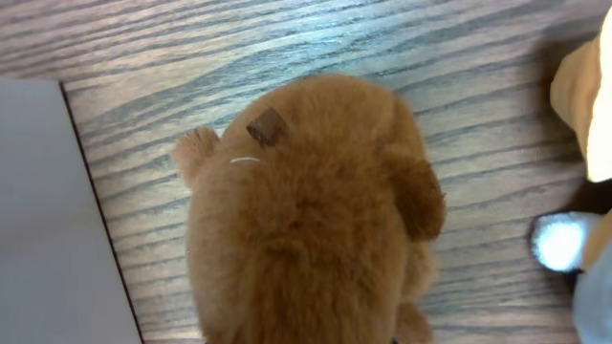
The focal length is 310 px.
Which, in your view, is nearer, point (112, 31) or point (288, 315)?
point (288, 315)

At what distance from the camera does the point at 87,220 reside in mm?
137

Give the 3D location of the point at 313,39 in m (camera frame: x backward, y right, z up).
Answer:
(-0.117, 0.004, 0.050)

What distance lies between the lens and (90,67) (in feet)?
0.417

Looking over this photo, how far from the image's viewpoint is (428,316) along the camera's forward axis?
0.448 feet

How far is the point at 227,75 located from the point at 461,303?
138 mm

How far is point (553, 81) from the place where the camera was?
4.37 inches

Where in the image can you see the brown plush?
[306,230]

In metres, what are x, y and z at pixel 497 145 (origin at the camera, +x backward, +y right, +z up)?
(-0.119, 0.075, 0.010)

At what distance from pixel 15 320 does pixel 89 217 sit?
4.6 cm

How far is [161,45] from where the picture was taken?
0.402 ft

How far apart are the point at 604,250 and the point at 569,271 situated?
0.022 m

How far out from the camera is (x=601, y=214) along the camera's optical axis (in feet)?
0.395

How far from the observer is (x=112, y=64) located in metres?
0.126

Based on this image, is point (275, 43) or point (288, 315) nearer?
point (288, 315)

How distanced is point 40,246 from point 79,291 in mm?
25

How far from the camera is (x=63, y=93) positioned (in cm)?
13.1
